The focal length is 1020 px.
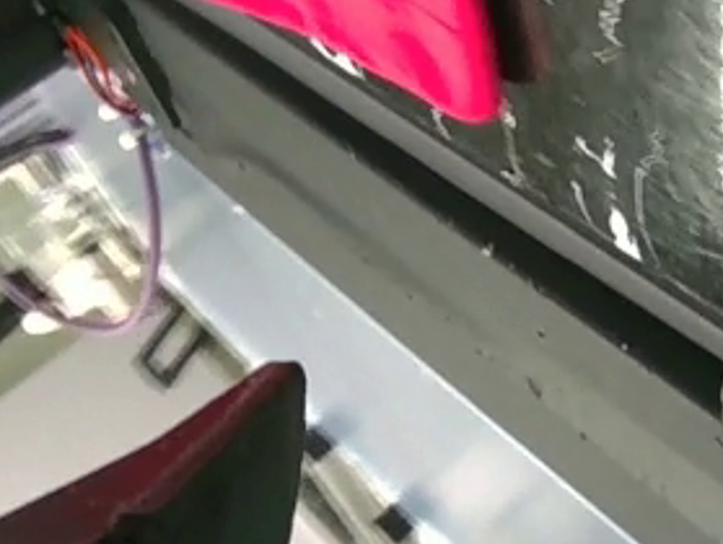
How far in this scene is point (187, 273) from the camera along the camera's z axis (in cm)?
86.9

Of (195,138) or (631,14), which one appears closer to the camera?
(631,14)

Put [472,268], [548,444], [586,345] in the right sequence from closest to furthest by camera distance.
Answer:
[586,345], [472,268], [548,444]

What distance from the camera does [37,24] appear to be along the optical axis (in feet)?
1.61

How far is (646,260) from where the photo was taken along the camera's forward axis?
0.21 metres

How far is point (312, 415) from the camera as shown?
84.1 centimetres

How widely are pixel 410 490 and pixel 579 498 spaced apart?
34.9 cm

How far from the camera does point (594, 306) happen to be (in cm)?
25.8

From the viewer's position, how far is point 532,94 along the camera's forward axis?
20.7cm

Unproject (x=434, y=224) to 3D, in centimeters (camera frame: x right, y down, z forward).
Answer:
(2.2, -1.4, 30.3)

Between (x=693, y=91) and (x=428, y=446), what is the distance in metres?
0.40

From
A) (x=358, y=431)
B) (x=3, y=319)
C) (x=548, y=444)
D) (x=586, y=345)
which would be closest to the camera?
(x=586, y=345)

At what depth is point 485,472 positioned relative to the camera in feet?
1.55

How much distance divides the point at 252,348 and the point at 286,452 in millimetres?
751

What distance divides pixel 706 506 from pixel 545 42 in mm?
148

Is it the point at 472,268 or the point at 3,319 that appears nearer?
the point at 472,268

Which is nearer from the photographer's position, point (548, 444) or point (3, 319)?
point (548, 444)

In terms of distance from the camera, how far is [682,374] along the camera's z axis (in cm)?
24.0

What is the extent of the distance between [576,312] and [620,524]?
0.375ft

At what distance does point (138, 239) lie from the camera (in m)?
1.03

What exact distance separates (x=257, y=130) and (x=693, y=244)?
22.7 cm

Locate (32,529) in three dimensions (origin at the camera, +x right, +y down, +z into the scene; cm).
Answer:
(-2.7, 2.2, 9.1)

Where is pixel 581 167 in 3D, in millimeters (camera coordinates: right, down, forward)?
(46, -22, 210)
